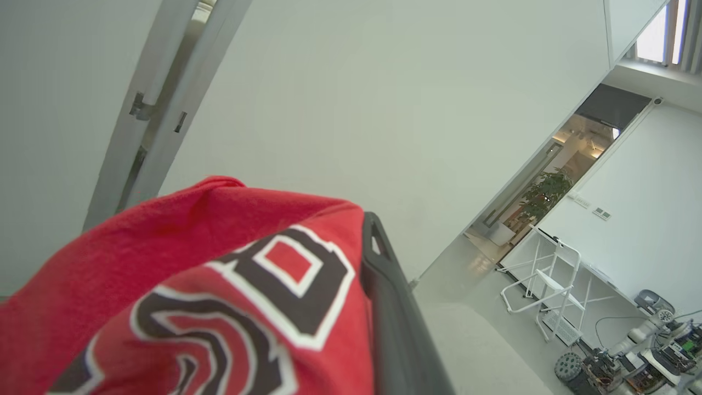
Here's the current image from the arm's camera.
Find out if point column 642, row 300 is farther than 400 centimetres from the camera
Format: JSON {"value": false}
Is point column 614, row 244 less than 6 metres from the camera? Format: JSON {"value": true}
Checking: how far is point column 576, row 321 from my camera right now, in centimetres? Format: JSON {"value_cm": 243.7}
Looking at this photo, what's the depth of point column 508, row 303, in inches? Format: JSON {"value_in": 99.3}
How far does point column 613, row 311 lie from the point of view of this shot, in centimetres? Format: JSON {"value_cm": 234.2}
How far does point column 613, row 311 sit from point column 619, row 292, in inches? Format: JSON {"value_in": 7.2}
